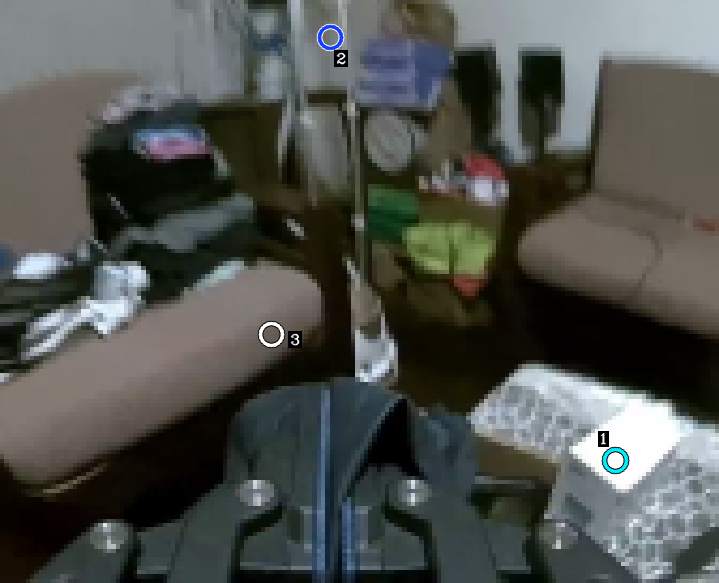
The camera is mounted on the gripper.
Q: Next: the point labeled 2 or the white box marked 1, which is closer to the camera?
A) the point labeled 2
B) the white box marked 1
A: B
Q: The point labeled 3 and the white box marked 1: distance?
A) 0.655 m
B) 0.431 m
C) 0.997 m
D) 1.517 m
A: A
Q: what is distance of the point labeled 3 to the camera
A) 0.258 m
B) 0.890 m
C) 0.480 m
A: B
